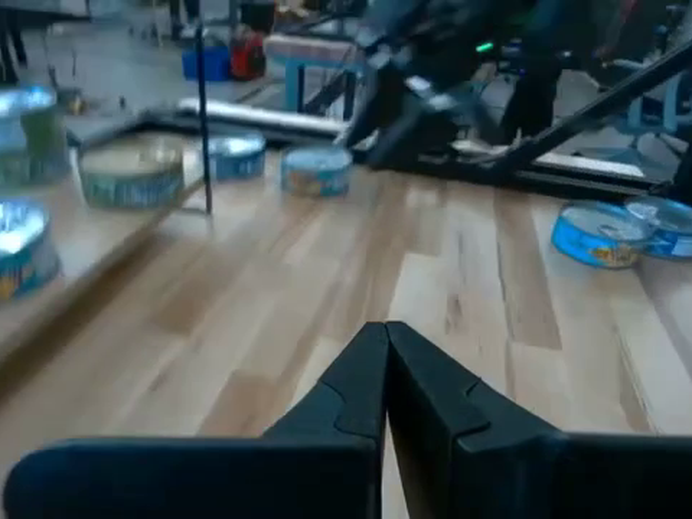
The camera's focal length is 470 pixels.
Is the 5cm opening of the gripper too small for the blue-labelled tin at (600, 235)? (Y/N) Y
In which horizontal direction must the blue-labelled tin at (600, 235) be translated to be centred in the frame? left
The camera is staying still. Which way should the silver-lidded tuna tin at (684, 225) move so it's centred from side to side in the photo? left
